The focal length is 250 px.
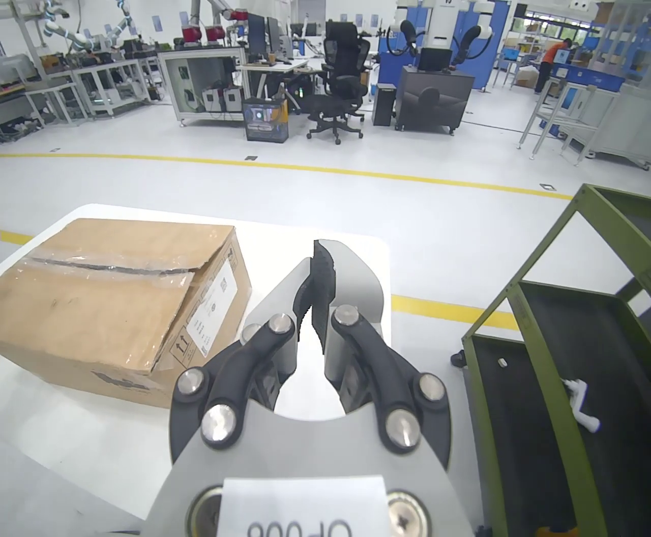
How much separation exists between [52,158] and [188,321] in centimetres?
390.0

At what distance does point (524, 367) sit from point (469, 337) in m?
0.230

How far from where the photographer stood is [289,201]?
1.921 meters

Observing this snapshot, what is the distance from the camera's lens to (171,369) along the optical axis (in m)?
0.277

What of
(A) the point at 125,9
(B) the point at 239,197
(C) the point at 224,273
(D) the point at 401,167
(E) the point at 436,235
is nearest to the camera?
(C) the point at 224,273

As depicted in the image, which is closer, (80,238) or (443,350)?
(80,238)

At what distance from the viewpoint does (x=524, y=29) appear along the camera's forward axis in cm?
490.8

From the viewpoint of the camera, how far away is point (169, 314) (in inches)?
11.14

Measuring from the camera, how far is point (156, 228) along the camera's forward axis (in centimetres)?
41.0

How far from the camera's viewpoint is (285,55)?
3.544 meters

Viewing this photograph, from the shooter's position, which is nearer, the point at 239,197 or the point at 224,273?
the point at 224,273

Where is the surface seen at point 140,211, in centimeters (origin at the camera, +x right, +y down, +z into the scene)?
(-54.1, -15.2, 74.3)

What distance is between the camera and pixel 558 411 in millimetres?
490

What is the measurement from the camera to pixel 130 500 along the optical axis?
27.5cm

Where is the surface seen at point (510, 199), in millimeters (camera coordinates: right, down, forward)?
(1684, -534, 2001)

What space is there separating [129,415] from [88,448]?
64 millimetres

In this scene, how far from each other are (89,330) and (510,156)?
12.230 ft
